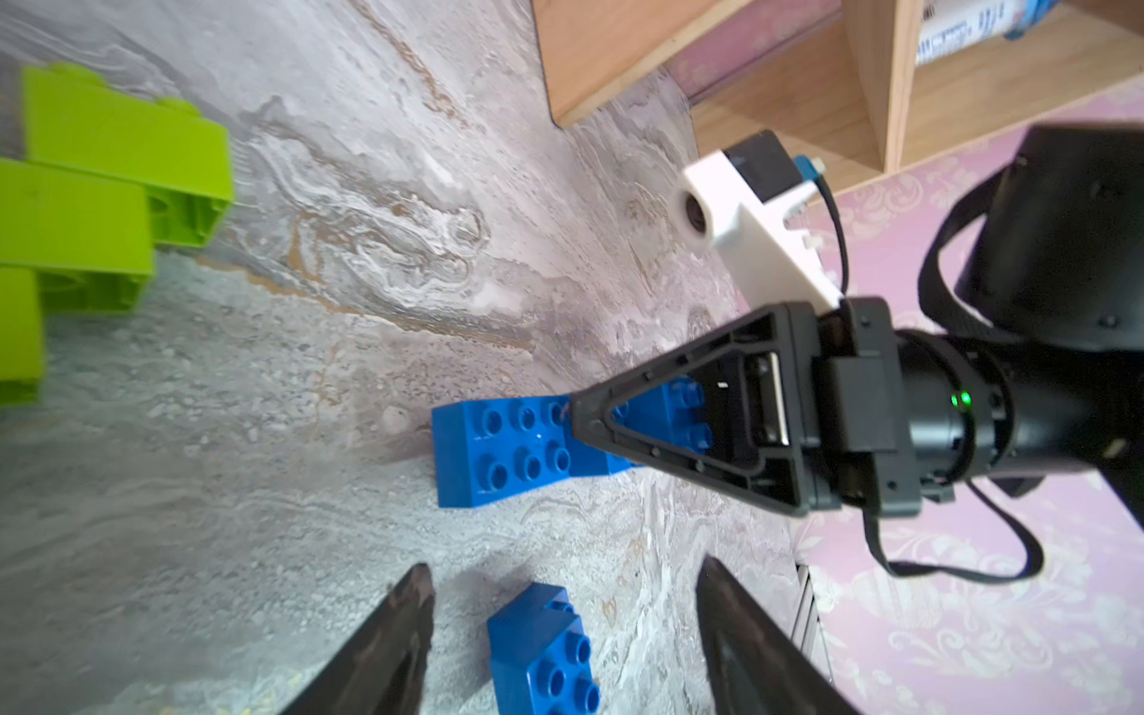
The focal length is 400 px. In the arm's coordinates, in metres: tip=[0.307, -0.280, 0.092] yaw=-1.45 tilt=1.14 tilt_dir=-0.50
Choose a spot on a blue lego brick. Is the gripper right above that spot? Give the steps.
Blue lego brick: at (498, 440)
Spot straight below the gripper: (387, 557)
Offset right in the image ~ 0.011 m
Offset up in the image ~ 0.036 m
Image right, in the arm's axes = (cos(yaw), sin(yaw)) = (cos(-1.45), sin(-1.45)) = (0.121, -0.993)
Image up, in the arm's axes = (-sin(yaw), cos(yaw)) = (0.993, 0.121)
Move = offset right * image right + offset up * image up = 0.011 * (0.121, -0.993) + 0.036 * (0.993, 0.121) = (0.037, -0.007) m
Goal = tip + move = (0.307, -0.280) + (0.037, -0.007) = (0.344, -0.287) m
Distance to move = sqrt(0.037**2 + (-0.007)**2) = 0.038 m
Lined up (within 0.02 m)? 0.038 >= 0.02, so no
